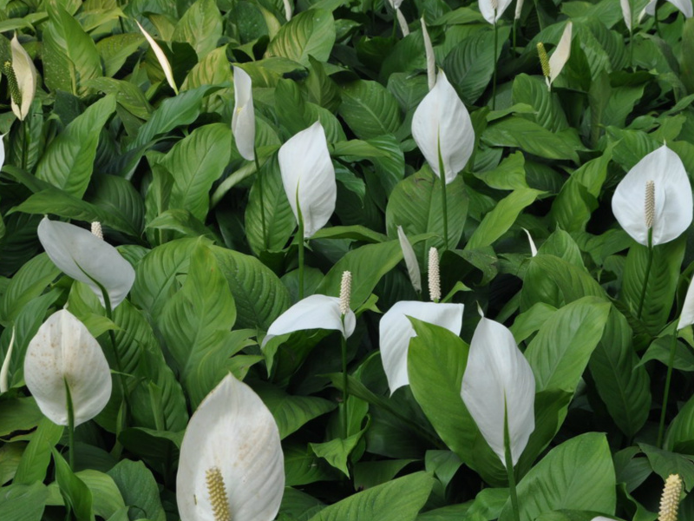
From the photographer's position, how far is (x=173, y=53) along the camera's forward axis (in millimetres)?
2118

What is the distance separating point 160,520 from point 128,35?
1448mm

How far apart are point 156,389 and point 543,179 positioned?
91cm

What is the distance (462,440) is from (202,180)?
2.46 ft

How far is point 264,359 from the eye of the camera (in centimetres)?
130

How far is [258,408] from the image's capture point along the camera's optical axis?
739 millimetres

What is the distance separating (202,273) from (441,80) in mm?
402

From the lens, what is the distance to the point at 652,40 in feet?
7.50

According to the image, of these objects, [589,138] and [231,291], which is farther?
[589,138]

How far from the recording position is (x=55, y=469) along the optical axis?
110 centimetres

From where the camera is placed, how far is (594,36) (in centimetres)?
225

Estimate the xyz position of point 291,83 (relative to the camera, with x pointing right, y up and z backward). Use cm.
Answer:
(-10, 33, -186)

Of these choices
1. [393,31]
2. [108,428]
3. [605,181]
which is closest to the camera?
[108,428]

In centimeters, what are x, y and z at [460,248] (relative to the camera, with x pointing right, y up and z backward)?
(18, 2, -156)

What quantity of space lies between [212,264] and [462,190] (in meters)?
0.49

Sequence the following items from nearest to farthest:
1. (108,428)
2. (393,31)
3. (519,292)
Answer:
(108,428) < (519,292) < (393,31)

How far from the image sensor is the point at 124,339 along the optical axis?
1.29 metres

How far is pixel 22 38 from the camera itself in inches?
89.1

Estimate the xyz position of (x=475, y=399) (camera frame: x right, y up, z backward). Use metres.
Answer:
(0.11, -0.12, -0.83)

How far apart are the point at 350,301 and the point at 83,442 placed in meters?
0.40

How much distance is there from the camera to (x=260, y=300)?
139cm

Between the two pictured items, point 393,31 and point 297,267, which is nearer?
point 297,267

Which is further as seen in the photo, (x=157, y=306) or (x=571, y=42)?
(x=571, y=42)
